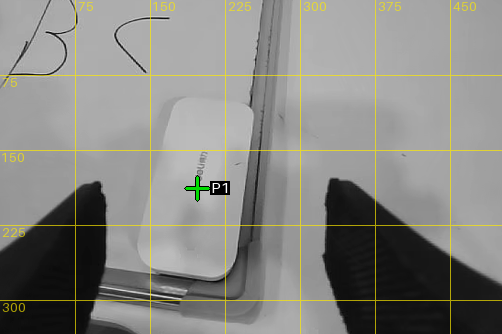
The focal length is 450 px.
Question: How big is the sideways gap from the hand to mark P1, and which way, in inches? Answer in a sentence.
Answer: Lining my fingers up with mark P1 takes a sideways move of 0.3 inches to the left.

